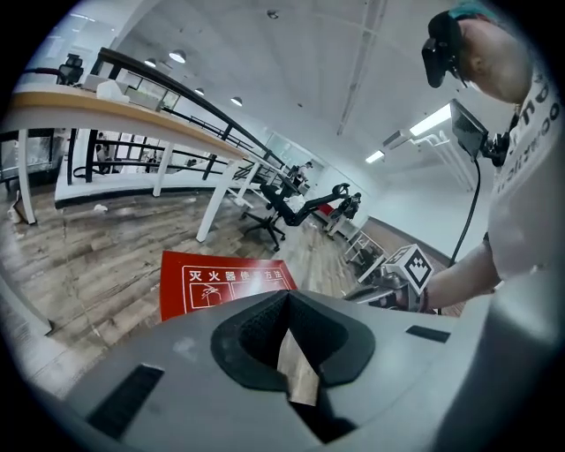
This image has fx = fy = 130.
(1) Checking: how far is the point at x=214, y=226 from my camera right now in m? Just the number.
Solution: 1.23
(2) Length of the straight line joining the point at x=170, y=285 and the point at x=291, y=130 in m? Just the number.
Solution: 6.23
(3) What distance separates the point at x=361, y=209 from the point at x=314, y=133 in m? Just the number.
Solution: 3.68
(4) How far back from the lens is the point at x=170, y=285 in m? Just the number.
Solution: 0.18
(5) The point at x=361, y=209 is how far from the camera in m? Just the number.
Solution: 5.12
